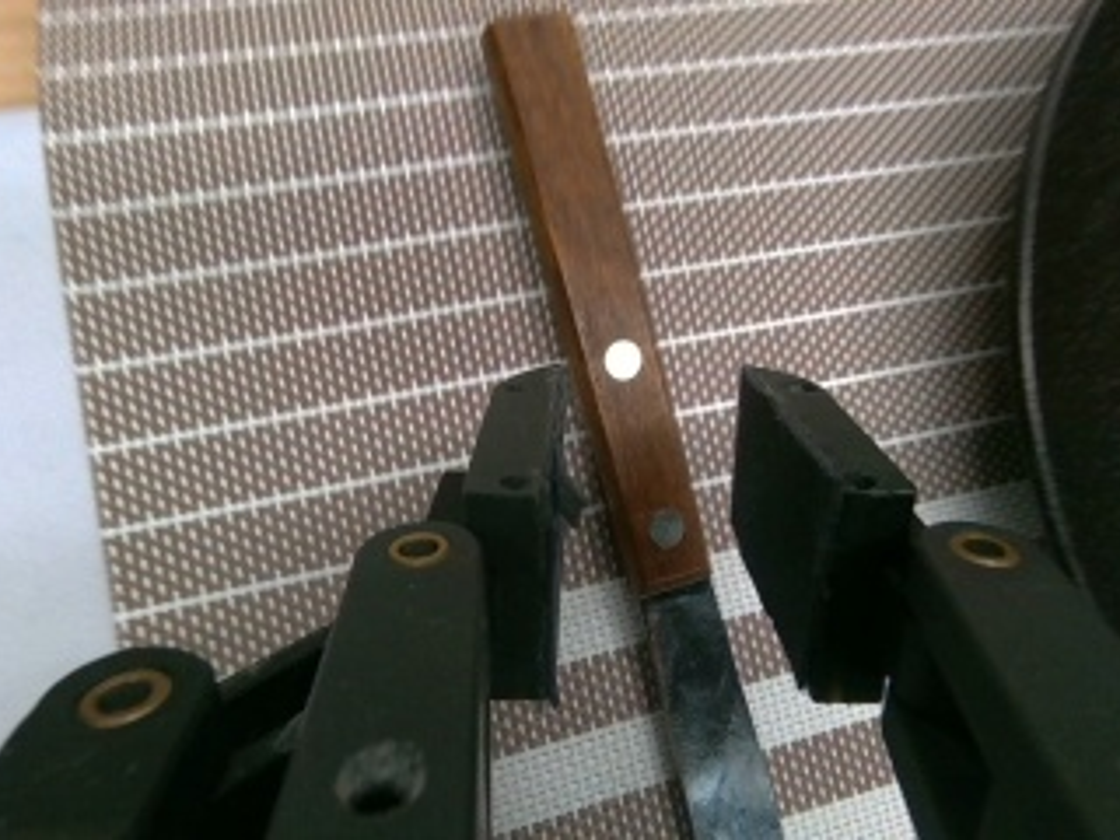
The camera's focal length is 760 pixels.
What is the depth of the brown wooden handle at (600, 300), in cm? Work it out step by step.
True span ≈ 1.4 cm
Edges: (554, 313), (638, 291)
Span in pixels = √((638 − 554)² + (313 − 291)²) = 87 px
Depth = focal length × true span / span in pixels = 760 × 1.4 / 87 = 12.2 cm
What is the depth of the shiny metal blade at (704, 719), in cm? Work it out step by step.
True span ≈ 1.3 cm
Edges: (670, 729), (747, 708)
Span in pixels = √((747 − 670)² + (729 − 708)²) = 80 px
Depth = focal length × true span / span in pixels = 760 × 1.3 / 80 = 12.3 cm
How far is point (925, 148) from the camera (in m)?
0.148
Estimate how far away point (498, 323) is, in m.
0.130
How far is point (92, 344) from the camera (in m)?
0.120
